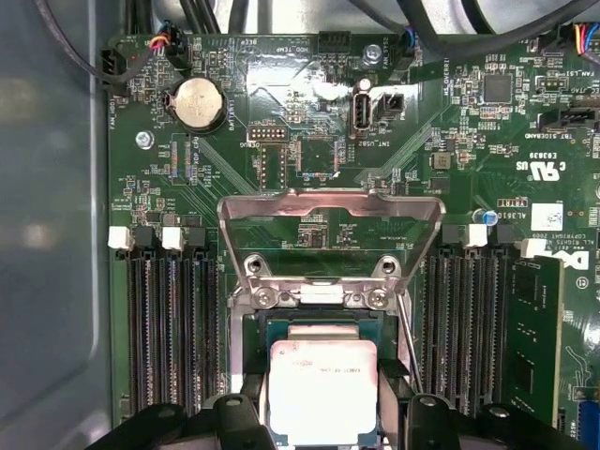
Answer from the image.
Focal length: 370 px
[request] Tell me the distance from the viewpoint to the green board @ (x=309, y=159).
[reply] Maybe 15.6 centimetres.
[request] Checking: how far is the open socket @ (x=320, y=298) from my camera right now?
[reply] About 15.2 centimetres.
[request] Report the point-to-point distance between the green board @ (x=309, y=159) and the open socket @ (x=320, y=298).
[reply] Roughly 5.8 centimetres in a straight line.
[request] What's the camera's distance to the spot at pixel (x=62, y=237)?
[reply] 13.2 centimetres.
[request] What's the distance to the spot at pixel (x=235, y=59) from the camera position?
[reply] 15.4 centimetres, roughly.
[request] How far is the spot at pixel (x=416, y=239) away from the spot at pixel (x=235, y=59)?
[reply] 10.7 centimetres or so.
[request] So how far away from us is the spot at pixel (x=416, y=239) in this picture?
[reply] Approximately 15.6 centimetres.
